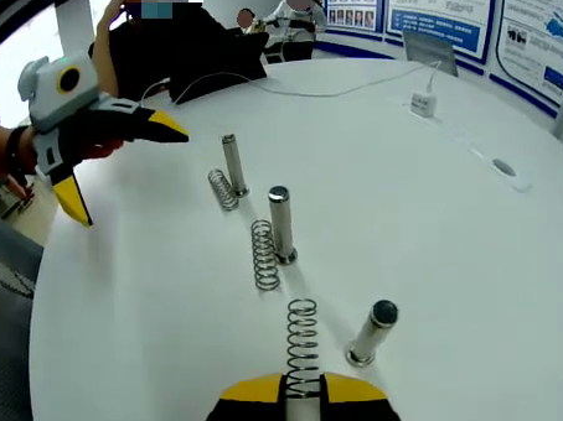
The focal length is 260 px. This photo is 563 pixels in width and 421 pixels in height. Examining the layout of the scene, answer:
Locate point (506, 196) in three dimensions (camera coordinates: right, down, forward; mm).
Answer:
(260, -30, 223)

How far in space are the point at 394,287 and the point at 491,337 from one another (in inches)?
3.20

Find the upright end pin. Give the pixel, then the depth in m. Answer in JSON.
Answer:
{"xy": [371, 333], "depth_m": 0.092}

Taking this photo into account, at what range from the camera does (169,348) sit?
5.34 inches

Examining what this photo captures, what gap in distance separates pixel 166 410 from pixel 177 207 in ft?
0.574

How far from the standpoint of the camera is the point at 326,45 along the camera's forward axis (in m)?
3.166

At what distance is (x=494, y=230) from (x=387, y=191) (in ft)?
0.373

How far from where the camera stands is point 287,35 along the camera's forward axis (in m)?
1.990

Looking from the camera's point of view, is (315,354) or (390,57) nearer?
(315,354)

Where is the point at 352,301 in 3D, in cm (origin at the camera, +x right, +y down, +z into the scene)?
(4.4, 5.6, 15.1)

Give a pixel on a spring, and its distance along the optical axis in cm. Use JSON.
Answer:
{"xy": [301, 339], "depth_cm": 13.6}

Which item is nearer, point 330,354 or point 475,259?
point 330,354

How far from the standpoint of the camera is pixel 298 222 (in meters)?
0.207

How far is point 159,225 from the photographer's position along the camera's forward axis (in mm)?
218

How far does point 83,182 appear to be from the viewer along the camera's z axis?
31.3 cm

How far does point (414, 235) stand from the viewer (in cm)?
18.8

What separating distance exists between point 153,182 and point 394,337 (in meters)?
0.280

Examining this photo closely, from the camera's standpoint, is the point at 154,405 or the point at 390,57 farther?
the point at 390,57

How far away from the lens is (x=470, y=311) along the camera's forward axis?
0.134m
